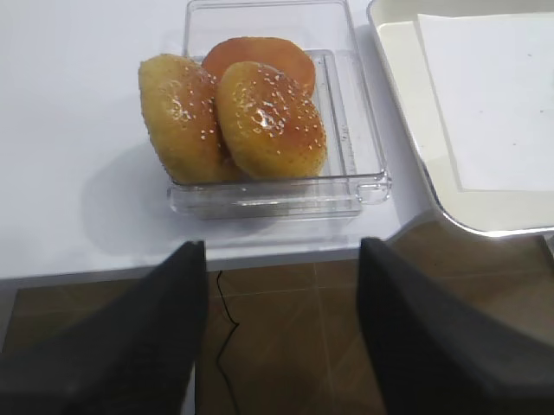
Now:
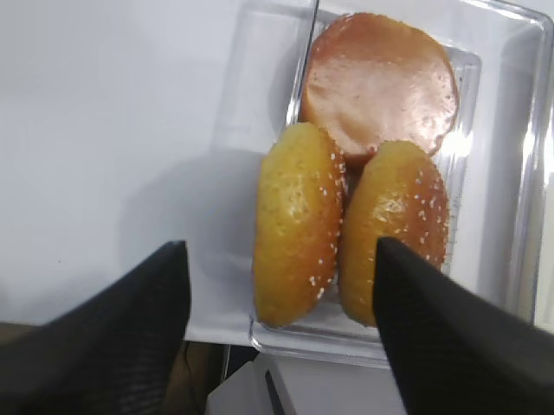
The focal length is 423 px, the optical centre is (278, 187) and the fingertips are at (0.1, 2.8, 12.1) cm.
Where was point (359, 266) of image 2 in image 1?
[232, 125]
